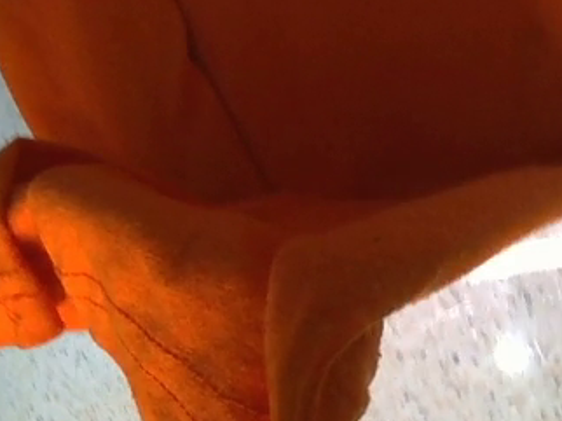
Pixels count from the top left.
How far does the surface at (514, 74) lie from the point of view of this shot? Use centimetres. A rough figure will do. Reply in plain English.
Relative to the camera, the surface at (514, 74) sits at a depth of 21 centimetres.
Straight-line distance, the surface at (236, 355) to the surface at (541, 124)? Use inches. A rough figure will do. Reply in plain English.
Straight-line distance, the surface at (236, 355) to the surface at (541, 124): 5 inches.
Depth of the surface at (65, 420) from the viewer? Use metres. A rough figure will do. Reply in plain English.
The surface at (65, 420) appears at a camera distance of 0.40 metres.
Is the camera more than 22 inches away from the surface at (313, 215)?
nope
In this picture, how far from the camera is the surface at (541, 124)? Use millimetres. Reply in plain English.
From where the picture was taken, the surface at (541, 124) is about 215 millimetres away.
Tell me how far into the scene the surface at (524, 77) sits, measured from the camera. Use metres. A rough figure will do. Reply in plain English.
The surface at (524, 77) has a depth from the camera of 0.21 metres.
